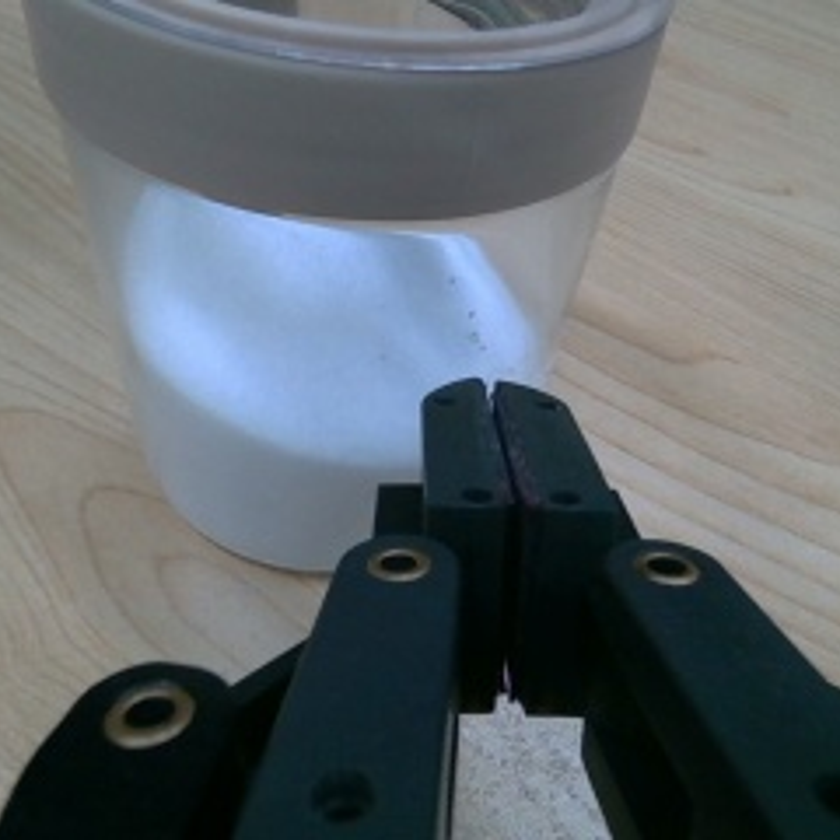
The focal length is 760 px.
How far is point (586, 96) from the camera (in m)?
0.080
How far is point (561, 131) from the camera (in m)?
0.081
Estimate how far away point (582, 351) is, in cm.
18.6
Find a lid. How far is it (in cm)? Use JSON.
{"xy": [348, 110], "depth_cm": 7.1}
